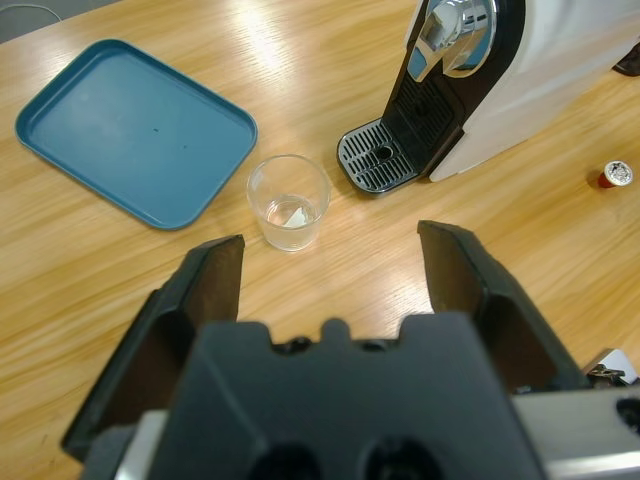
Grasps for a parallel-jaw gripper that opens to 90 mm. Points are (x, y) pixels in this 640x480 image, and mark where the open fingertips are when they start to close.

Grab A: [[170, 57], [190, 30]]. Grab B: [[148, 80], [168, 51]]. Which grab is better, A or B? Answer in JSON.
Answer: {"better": "B", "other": "misses"}

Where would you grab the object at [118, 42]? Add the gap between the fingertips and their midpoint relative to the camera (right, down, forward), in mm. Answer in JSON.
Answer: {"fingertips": [[178, 88], [192, 73]], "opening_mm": 27, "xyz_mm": [-172, -217, 360]}

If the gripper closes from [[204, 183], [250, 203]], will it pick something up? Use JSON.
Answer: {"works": false, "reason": "finger_hits_object"}

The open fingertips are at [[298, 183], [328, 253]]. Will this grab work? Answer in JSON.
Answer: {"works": false, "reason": "finger_hits_object"}

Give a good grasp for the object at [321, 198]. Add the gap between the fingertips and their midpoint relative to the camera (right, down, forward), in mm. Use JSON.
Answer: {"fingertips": [[243, 183], [324, 227]], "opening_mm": 89, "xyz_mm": [-42, -52, 285]}

